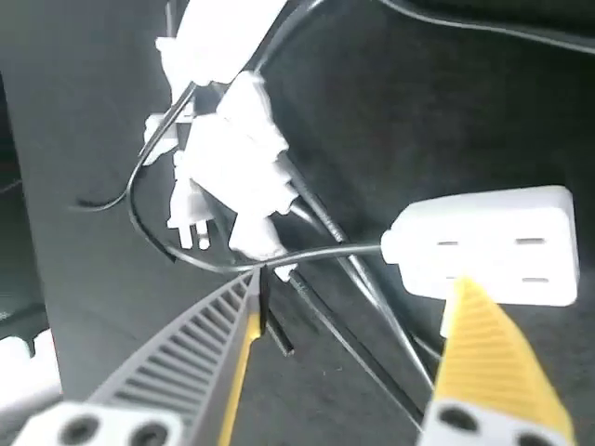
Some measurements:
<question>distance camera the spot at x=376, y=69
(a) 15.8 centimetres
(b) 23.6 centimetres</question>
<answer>(a)</answer>
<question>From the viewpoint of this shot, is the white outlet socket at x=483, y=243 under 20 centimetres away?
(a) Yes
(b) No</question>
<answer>(a)</answer>
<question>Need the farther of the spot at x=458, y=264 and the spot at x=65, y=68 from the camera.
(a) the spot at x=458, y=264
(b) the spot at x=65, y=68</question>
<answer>(b)</answer>
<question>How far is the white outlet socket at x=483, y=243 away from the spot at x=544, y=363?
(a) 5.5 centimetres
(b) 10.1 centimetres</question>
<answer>(a)</answer>
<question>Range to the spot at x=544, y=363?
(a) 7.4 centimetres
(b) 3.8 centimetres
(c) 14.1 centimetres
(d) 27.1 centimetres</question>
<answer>(c)</answer>
